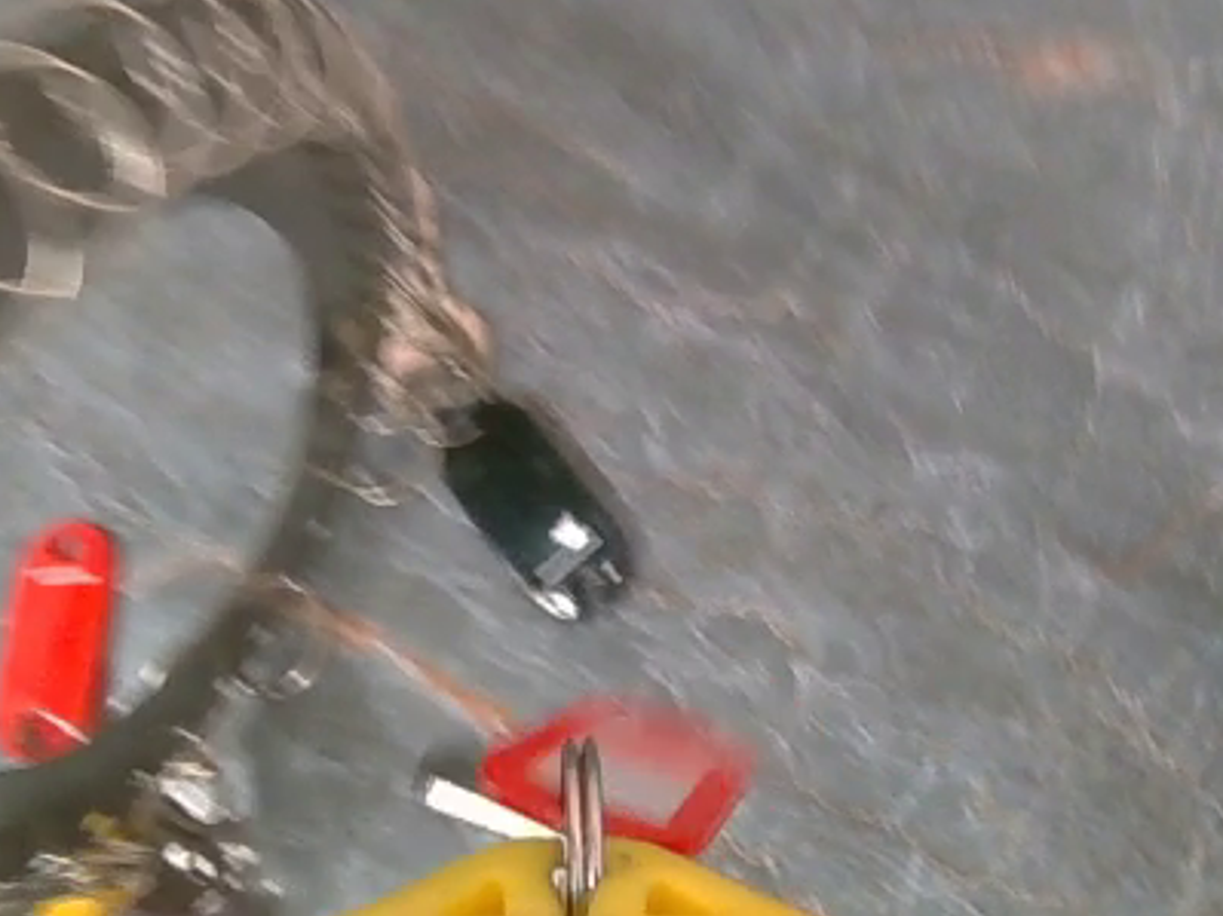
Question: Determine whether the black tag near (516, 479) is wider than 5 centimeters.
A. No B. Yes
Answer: A. No

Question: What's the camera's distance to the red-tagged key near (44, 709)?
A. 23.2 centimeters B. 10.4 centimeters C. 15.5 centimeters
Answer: A. 23.2 centimeters

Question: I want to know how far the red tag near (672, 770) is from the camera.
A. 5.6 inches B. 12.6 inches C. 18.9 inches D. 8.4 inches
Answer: D. 8.4 inches

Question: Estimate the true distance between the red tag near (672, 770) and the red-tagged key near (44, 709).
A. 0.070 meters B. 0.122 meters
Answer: B. 0.122 meters

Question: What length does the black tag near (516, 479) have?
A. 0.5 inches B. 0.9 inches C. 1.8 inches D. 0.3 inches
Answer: C. 1.8 inches

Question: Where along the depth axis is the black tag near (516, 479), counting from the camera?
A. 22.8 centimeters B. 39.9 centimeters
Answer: A. 22.8 centimeters

